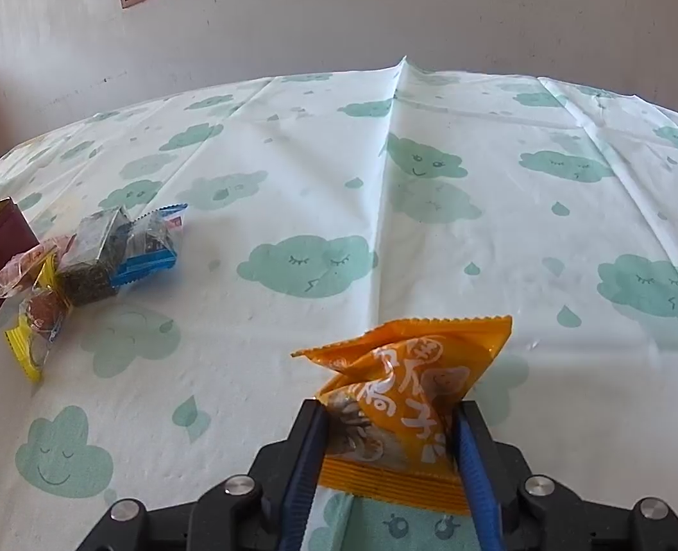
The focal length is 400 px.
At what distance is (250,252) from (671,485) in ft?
0.724

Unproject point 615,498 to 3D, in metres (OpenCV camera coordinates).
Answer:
(0.091, 0.074, 0.092)

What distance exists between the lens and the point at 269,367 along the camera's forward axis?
0.503 feet

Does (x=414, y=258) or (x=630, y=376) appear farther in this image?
(x=414, y=258)

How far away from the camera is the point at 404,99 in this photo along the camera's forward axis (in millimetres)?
322

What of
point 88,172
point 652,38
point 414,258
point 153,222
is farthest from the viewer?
point 652,38

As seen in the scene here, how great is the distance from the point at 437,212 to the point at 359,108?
0.600ft

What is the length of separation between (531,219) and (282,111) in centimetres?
26.5

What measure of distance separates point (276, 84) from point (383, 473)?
45.9cm

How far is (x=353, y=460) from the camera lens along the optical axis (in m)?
0.108

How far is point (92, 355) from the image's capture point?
0.562 ft

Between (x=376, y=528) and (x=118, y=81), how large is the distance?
159.4cm

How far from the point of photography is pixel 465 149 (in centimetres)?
26.5

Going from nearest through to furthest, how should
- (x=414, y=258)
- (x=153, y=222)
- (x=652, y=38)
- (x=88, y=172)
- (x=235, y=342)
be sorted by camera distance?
(x=235, y=342) → (x=414, y=258) → (x=153, y=222) → (x=88, y=172) → (x=652, y=38)

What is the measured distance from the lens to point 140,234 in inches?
8.01

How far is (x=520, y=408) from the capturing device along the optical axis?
12.4 cm

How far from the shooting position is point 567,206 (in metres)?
0.206

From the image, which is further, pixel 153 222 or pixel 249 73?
pixel 249 73

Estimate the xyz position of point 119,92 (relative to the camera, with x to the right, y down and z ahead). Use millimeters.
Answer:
(-846, -700, 1212)

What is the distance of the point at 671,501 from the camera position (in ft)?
0.272

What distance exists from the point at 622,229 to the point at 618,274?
44mm

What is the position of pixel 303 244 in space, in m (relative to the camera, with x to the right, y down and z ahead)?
(-0.019, -0.016, 0.206)

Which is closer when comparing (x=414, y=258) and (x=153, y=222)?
(x=414, y=258)
